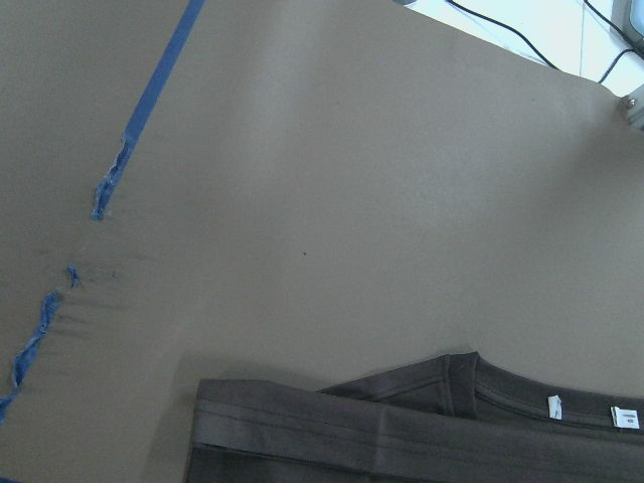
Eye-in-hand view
Measured from the camera, point (288, 226) is 31 cm away.
Measured from the camera, point (183, 72) is 32 cm away.
Straight-line distance, point (140, 247) to point (149, 142): 7 cm.
Depth-wise, of point (479, 244) and point (140, 247), the nearer is point (140, 247).
The range from the camera to point (409, 291) is 31 cm.
From the lens, point (149, 142) is about 30 cm away.
In this image, the depth of point (44, 35) is roughly 31 cm.
